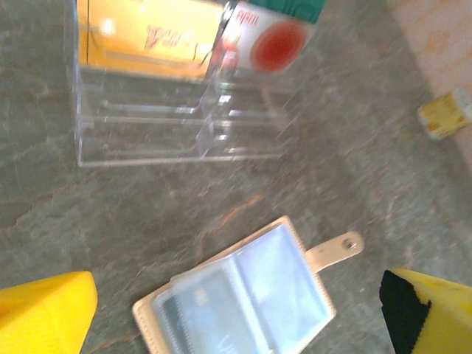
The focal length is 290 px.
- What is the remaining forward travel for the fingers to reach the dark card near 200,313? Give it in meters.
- About 0.074 m
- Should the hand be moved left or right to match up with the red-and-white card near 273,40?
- Right
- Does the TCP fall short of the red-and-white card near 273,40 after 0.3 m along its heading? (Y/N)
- N
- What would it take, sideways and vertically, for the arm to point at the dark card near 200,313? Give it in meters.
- Left by 0.025 m and down by 0.106 m
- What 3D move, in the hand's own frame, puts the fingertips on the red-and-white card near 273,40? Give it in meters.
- Right by 0.031 m, up by 0.070 m and forward by 0.206 m
